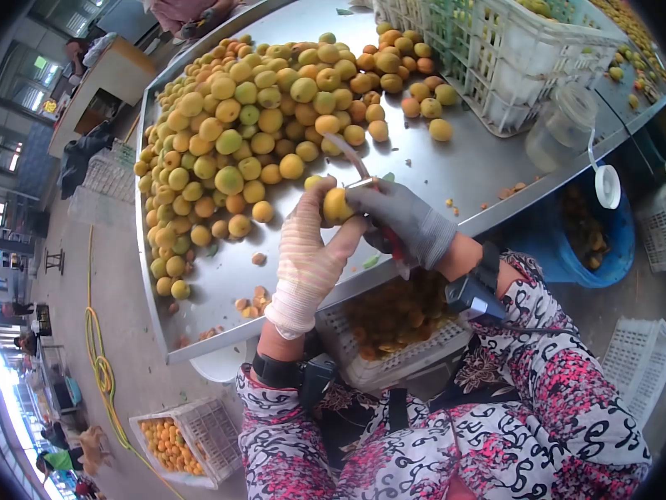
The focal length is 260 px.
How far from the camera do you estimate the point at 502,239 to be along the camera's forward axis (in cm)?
51.3

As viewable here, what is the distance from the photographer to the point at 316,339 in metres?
0.54

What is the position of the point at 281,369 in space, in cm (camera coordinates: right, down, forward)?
(-5.8, 13.5, 26.3)

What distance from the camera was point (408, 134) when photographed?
1.382 ft

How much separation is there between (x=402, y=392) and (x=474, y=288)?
10.98 inches

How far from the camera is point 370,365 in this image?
0.61m

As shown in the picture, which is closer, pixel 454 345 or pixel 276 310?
pixel 276 310

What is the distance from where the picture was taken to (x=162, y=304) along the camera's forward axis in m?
0.51

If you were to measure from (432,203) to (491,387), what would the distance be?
0.31 metres

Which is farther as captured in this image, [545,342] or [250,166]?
[250,166]

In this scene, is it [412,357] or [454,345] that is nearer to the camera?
[454,345]

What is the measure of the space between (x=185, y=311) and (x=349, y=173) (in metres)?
0.46

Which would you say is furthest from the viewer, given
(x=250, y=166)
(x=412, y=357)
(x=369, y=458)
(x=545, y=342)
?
(x=412, y=357)

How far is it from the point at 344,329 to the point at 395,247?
0.40 metres

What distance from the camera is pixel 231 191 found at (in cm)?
43.1

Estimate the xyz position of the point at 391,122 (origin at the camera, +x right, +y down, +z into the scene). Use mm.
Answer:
(112, -243, 433)

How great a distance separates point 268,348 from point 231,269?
0.844 feet

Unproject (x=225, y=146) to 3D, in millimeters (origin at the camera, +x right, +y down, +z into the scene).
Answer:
(-192, -184, 400)

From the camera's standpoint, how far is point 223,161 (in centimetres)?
44.7

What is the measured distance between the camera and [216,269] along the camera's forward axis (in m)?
0.48

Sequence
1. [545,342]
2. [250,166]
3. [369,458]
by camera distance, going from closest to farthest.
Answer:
[545,342]
[369,458]
[250,166]

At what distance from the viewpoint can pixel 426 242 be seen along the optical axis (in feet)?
0.82

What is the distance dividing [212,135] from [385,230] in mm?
337
